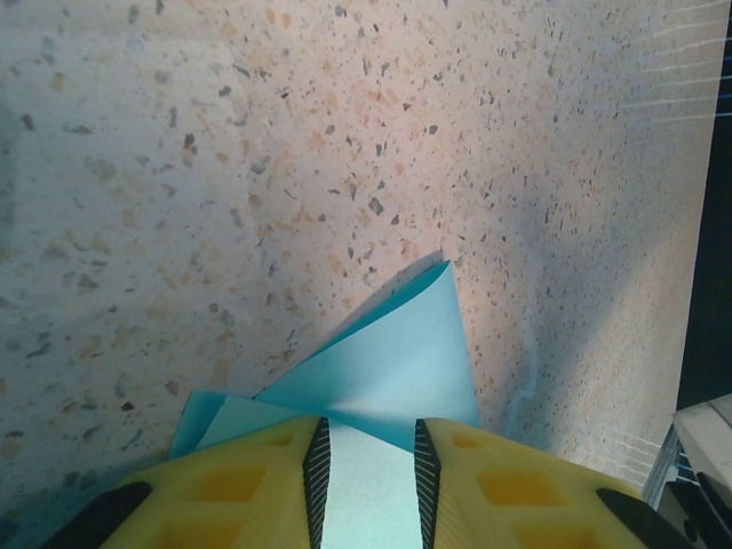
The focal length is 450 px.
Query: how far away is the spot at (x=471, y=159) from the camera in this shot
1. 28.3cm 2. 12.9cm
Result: 2.
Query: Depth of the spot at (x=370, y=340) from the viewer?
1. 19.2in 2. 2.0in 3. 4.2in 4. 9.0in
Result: 3.
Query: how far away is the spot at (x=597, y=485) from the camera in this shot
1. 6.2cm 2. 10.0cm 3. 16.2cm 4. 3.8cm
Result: 1.
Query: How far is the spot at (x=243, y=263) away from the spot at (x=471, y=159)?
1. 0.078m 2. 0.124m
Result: 1.
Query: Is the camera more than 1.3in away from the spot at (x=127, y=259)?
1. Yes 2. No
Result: 1.
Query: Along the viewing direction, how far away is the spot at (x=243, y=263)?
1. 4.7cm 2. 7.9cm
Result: 2.
